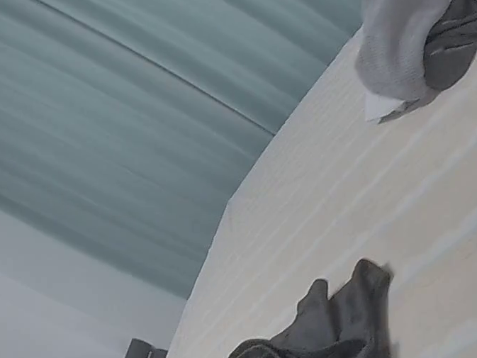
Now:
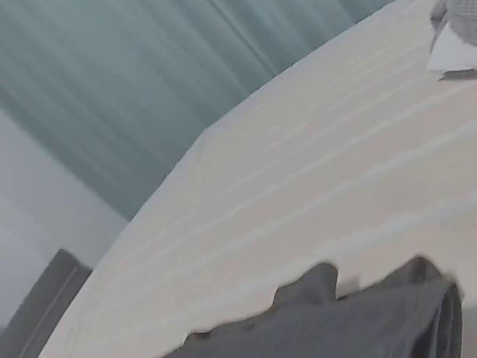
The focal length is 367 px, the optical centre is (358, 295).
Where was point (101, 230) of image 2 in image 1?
[167, 313]
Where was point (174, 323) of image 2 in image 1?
hidden
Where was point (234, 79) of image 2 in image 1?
[239, 148]
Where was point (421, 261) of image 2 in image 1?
[364, 263]
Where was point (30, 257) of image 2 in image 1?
[107, 353]
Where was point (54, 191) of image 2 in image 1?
[114, 290]
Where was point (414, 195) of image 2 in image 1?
[366, 221]
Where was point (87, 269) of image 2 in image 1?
[161, 350]
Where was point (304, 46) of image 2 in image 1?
[290, 100]
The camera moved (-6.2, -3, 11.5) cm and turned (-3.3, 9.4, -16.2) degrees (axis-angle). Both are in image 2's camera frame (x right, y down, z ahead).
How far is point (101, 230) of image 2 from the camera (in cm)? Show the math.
Match in image 1: (167, 313)
Lens distortion: too large to triangulate
Depth by eye ≈ 217.2 cm
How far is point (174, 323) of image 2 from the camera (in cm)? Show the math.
Match in image 1: hidden, so can't triangulate
Depth by eye ≈ 33.5 cm
